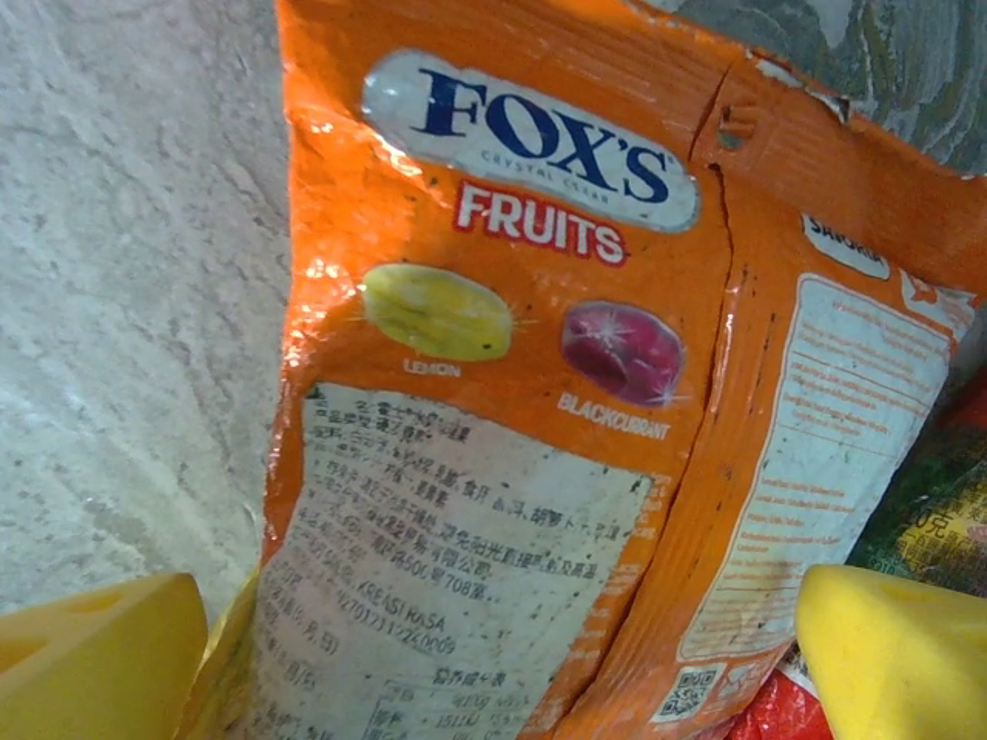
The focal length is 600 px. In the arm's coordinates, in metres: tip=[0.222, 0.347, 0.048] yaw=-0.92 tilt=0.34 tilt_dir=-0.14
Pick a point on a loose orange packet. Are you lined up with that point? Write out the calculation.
Loose orange packet: pixel (509, 355)
Going straight down, the gripper lands at: (502, 598)
Offset right in the picture ~ -0.002 m
Offset up in the picture ~ 0.042 m
Picture right, in the arm's axes = (cos(yaw), sin(yaw)) = (cos(-0.92), sin(-0.92)) = (0.606, -0.796)
Picture up, in the arm's axes = (-sin(yaw), cos(yaw)) = (0.796, 0.606)
Move = offset right * picture right + offset up * picture up = -0.002 * (0.606, -0.796) + 0.042 * (0.796, 0.606) = (0.032, 0.027) m
Target = tip + move = (0.222, 0.347) + (0.032, 0.027) = (0.254, 0.374) m
Length of the move = sqrt(0.032**2 + 0.027**2) = 0.042 m
Lined up (within 0.02 m)? 0.042 >= 0.02, so no
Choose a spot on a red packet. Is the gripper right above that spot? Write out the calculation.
Red packet: pixel (767, 717)
Going straight down, the gripper lands at: (502, 598)
Offset right in the picture ~ 0.069 m
Offset up in the picture ~ -0.058 m
Picture right, in the arm's axes = (cos(yaw), sin(yaw)) = (cos(-0.92), sin(-0.92)) = (0.606, -0.796)
Picture up, in the arm's axes = (-sin(yaw), cos(yaw)) = (0.796, 0.606)
Move = offset right * picture right + offset up * picture up = 0.069 * (0.606, -0.796) + (-0.058) * (0.796, 0.606) = (-0.004, -0.090) m
Target = tip + move = (0.222, 0.347) + (-0.004, -0.090) = (0.218, 0.257) m
Length of the move = sqrt((-0.004)**2 + (-0.090)**2) = 0.090 m
Lined up (within 0.02 m)? 0.090 >= 0.02, so no
